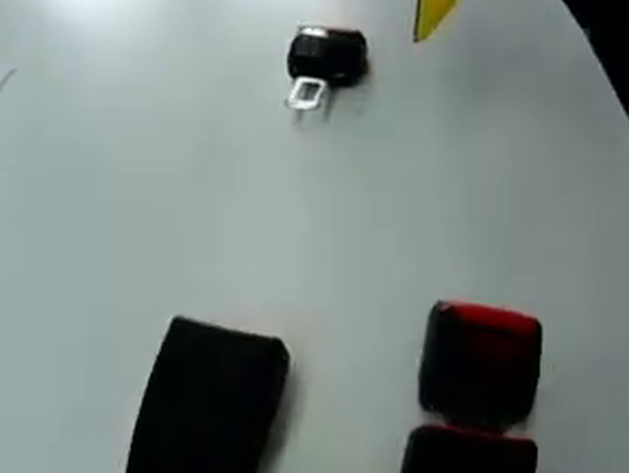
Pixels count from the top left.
Input: What depth does the camera see the point at (x=146, y=330) at? Measure in cm. Round it. Answer in JSON.
Output: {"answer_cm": 21}
Input: Say which is more distant from the camera: the point at (x=392, y=356) or the point at (x=349, y=234). Answer in JSON.
Output: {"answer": "point at (x=349, y=234)"}
Input: Is the point at (x=434, y=199) located more distant from the camera compared to the point at (x=157, y=397)? Answer in JSON.
Output: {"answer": true}
Input: Please report the distance between the lens and the point at (x=392, y=147). Measure in cm. Round it. Answer in JSON.
Output: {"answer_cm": 27}
Input: what is distance between the point at (x=225, y=175) and the point at (x=349, y=234)
Measure in cm. Round it. Answer in JSON.
Output: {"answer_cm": 8}
Input: Say the depth of the point at (x=225, y=175). Measure in cm. Round it. Answer in JSON.
Output: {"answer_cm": 26}
